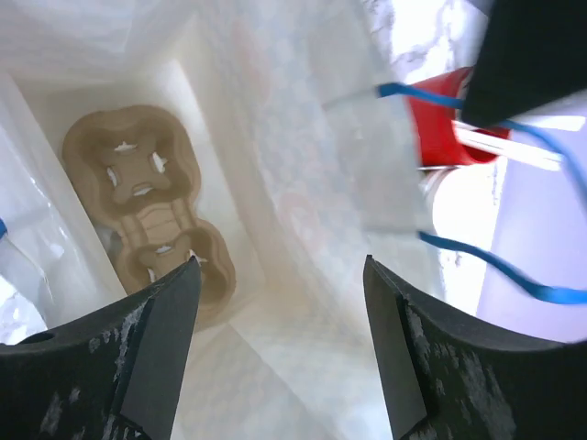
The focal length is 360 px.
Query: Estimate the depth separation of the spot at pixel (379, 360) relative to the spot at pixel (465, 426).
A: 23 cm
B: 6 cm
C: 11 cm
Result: B
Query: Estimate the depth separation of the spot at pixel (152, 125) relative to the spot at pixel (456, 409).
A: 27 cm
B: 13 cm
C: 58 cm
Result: A
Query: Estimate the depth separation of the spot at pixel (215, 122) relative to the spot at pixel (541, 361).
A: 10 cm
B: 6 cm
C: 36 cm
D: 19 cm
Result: C
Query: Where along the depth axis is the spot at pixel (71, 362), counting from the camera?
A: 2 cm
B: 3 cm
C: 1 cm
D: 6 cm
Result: D
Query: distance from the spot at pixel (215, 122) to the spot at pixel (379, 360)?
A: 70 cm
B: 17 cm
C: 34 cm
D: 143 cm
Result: C
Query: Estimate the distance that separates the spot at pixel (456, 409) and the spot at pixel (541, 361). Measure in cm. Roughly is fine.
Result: 3 cm.
